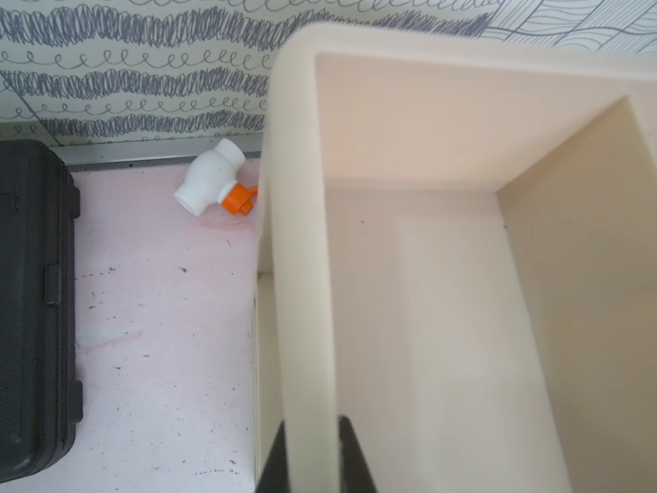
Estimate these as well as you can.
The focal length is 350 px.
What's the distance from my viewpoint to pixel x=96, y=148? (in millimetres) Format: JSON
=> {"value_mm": 357}
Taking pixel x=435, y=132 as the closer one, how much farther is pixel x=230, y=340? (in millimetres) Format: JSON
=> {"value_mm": 205}
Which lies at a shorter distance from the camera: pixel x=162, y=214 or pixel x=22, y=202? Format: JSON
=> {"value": "pixel x=22, y=202"}
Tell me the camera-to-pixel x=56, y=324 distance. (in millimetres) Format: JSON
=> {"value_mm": 253}
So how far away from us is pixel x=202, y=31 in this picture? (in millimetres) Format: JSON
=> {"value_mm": 270}
